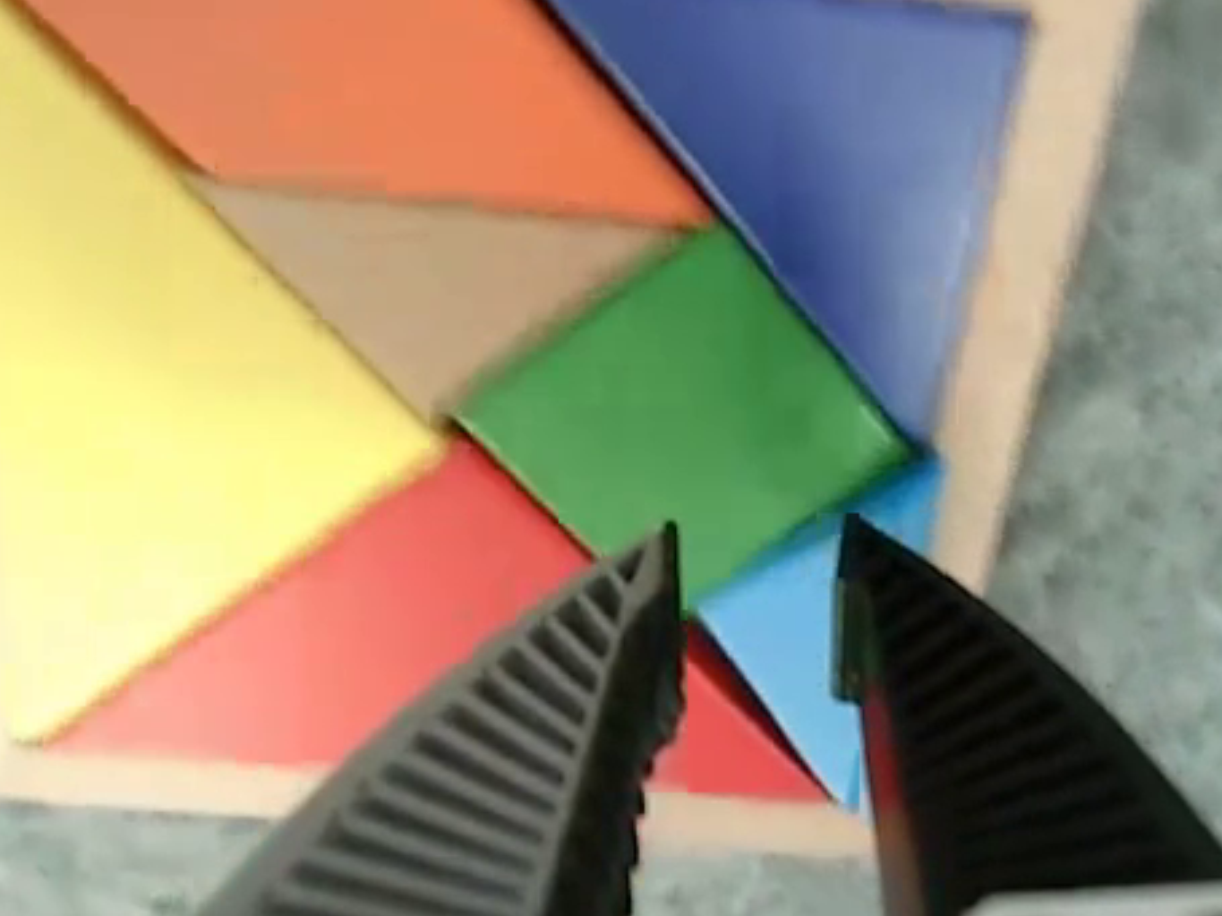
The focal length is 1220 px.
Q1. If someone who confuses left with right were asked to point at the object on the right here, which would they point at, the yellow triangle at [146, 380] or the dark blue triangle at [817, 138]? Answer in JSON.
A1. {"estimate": "the yellow triangle"}

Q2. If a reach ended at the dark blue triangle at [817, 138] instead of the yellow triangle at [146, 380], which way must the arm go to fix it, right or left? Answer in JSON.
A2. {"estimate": "left"}

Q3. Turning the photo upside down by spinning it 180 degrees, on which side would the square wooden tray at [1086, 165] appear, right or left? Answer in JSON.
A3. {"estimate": "left"}

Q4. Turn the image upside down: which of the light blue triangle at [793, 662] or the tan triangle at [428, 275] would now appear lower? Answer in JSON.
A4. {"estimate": "the tan triangle"}

